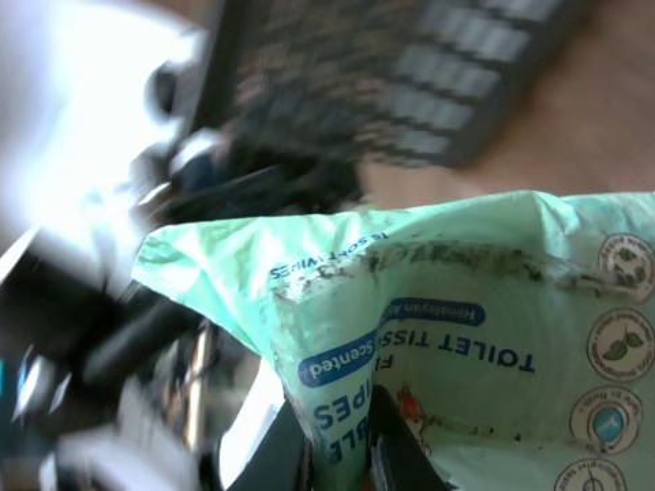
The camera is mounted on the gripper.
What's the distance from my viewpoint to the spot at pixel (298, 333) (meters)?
0.068
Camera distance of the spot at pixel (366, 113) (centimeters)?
38.1
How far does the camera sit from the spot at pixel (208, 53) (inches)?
12.0
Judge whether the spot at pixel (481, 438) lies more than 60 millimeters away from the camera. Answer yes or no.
Yes
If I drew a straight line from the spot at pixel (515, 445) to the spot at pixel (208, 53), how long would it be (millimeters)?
298
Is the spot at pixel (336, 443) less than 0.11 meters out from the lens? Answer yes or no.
Yes
